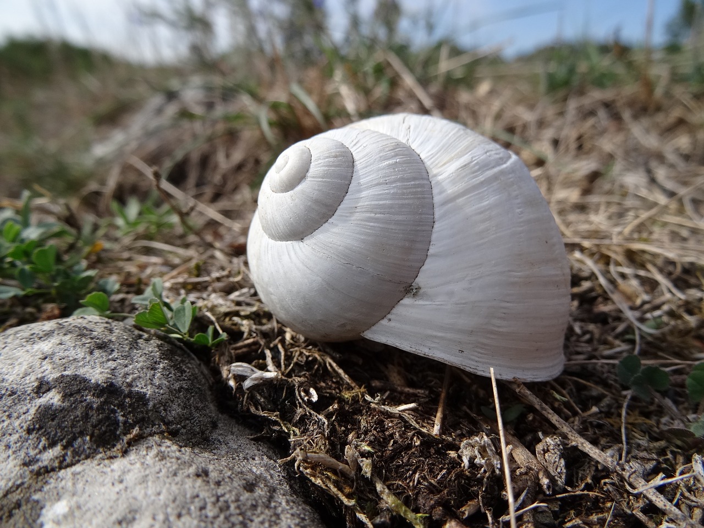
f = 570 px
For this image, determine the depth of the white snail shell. 6.7 cm or so.
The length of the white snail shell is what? I'd put the white snail shell at 3.9 cm.
